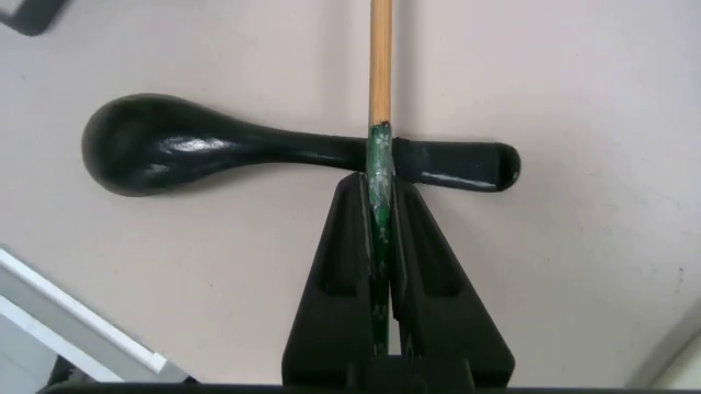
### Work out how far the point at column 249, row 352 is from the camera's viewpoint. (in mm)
168 millimeters from the camera.

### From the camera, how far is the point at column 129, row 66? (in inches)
The point at column 129, row 66 sits about 7.0 inches away.

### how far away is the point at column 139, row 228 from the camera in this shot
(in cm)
Around 17.3 centimeters.

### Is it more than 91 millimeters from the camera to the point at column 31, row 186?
yes

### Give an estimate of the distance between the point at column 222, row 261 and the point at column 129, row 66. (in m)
roughly 0.108 meters

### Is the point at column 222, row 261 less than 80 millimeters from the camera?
no

